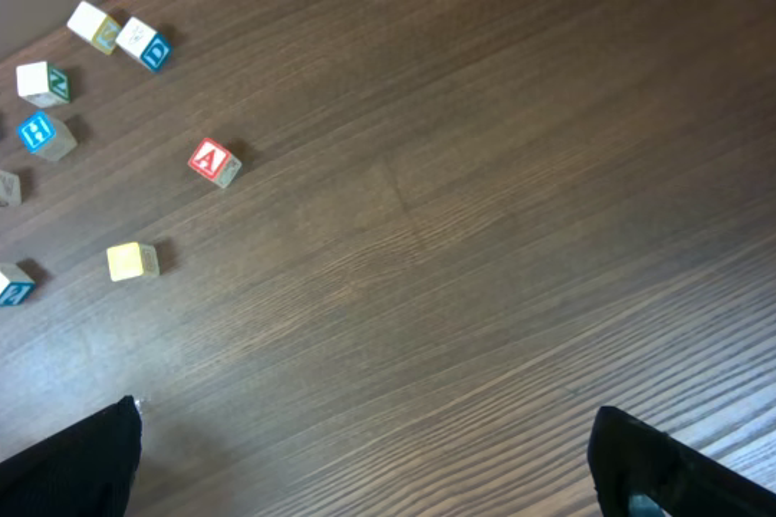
**Question:** How wide is the animal-marked cube located at x=214, y=162 where the fingers would close on it? A rough figure will do.
**Answer:** 4cm

**Question:** What's the range from the camera to the animal-marked cube located at x=214, y=162? A rough figure will do.
**Answer:** 41cm

